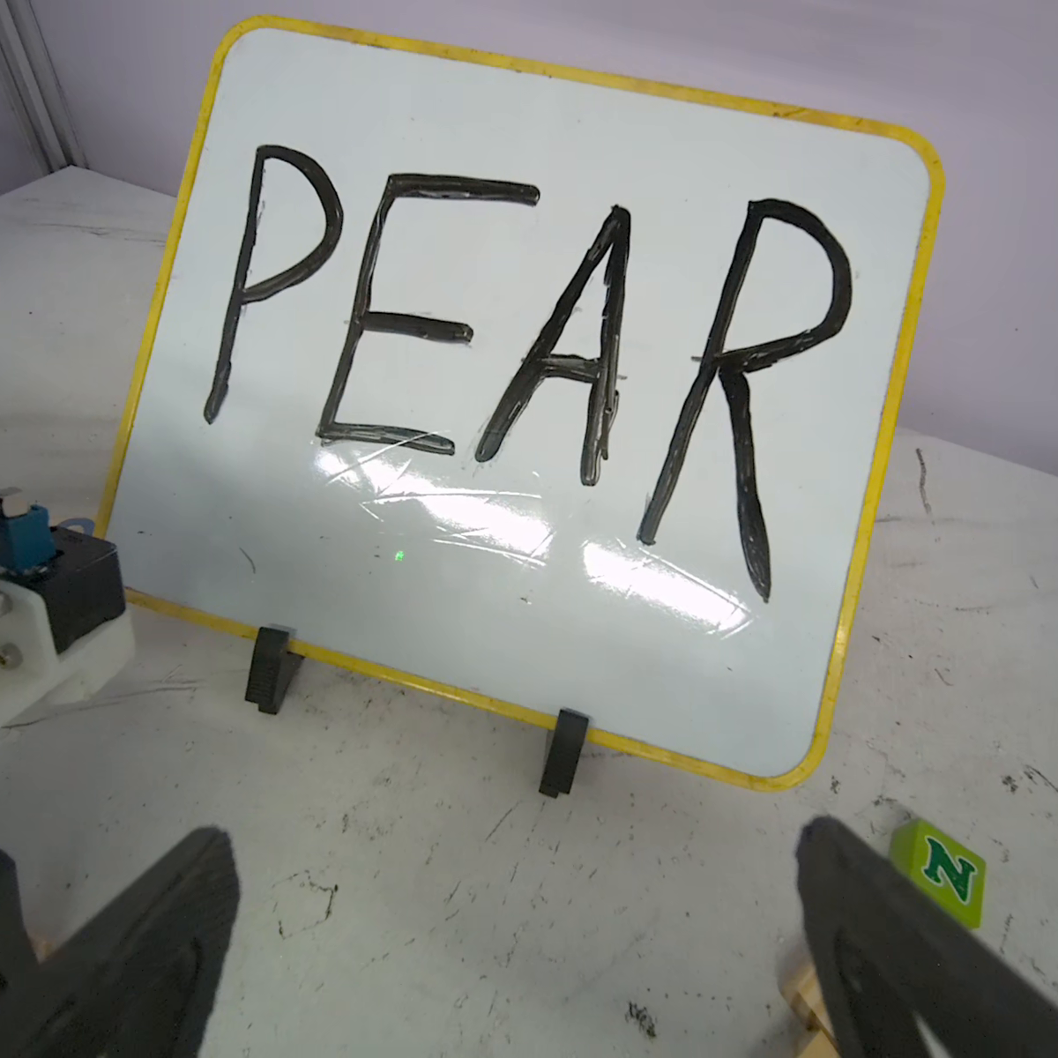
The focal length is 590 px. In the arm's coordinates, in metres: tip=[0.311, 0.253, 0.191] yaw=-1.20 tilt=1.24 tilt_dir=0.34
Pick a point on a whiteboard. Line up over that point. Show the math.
Whiteboard: pixel (352, 490)
Where the gripper would land: (465, 1013)
Offset right in the image: about -0.067 m
Offset up in the image: about 0.173 m
Image right, in the arm's axes = (cos(yaw), sin(yaw)) = (cos(-1.20), sin(-1.20)) = (0.362, -0.932)
Image up, in the arm's axes = (-sin(yaw), cos(yaw)) = (0.932, 0.362)
Move = offset right * image right + offset up * image up = -0.067 * (0.362, -0.932) + 0.173 * (0.932, 0.362) = (0.137, 0.125) m
Target = tip + move = (0.311, 0.253) + (0.137, 0.125) = (0.448, 0.378) m
Distance to move = sqrt(0.137^2 + 0.125^2) = 0.185 m
Lined up before moving (within 0.02 m)? 0.185 >= 0.02, so no
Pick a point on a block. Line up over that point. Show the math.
Block: pixel (945, 868)
Where the gripper would land: (465, 1013)
Offset right in the image: about 0.202 m
Offset up in the image: about 0.048 m
Image right, in the arm's axes = (cos(yaw), sin(yaw)) = (cos(-1.20), sin(-1.20)) = (0.362, -0.932)
Image up, in the arm's axes = (-sin(yaw), cos(yaw)) = (0.932, 0.362)
Move = offset right * image right + offset up * image up = 0.202 * (0.362, -0.932) + 0.048 * (0.932, 0.362) = (0.118, -0.171) m
Target = tip + move = (0.311, 0.253) + (0.118, -0.171) = (0.429, 0.082) m
Distance to move = sqrt(0.118^2 + (-0.171)^2) = 0.208 m
Lined up before moving (within 0.02 m)? 0.208 >= 0.02, so no
